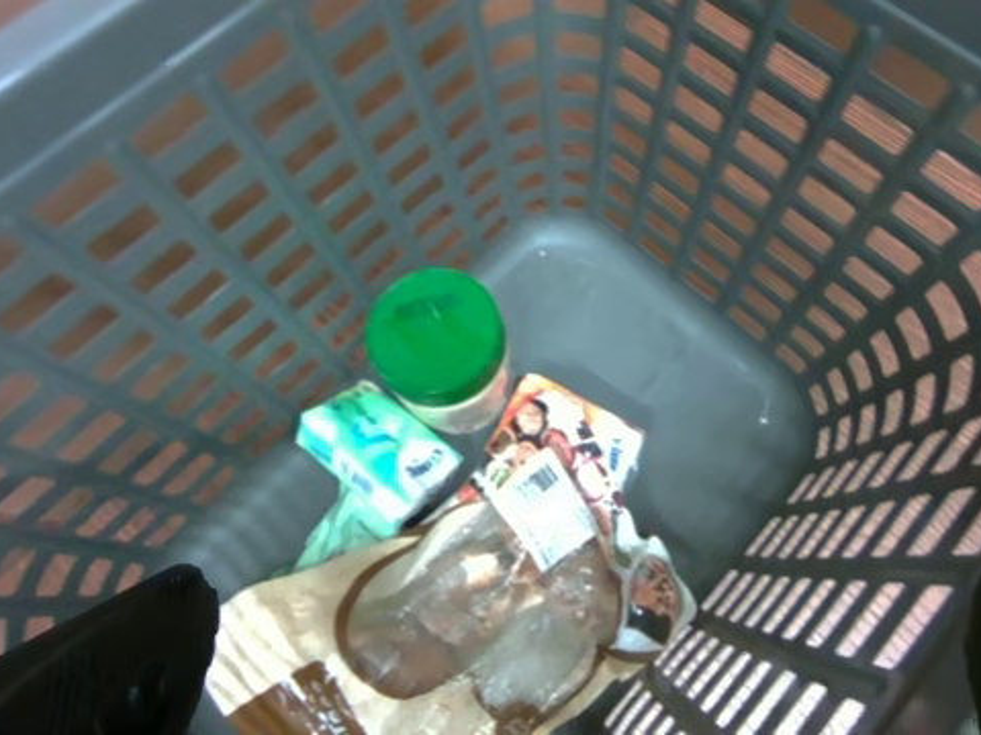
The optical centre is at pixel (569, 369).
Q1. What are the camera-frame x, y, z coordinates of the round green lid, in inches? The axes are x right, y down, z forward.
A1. (-2.5, -0.7, 12.7)

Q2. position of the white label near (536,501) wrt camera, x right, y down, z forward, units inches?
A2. (-0.6, 2.6, 12.9)

